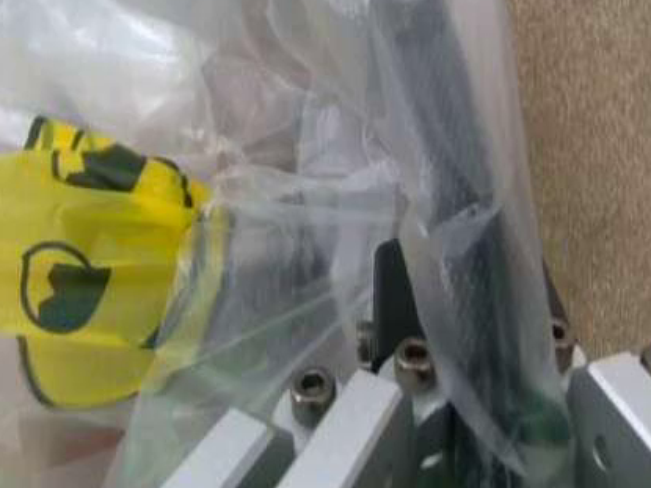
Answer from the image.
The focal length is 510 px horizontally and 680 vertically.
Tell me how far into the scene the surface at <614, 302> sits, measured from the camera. Measured from the camera, the surface at <614, 302> is 34.3 centimeters away.
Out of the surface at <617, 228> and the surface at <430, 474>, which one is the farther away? Between the surface at <430, 474> and the surface at <617, 228>, the one that lies farther from the camera is the surface at <617, 228>.
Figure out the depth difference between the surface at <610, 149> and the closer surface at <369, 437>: The depth offset of the surface at <610, 149> relative to the surface at <369, 437> is 29.2 centimeters.
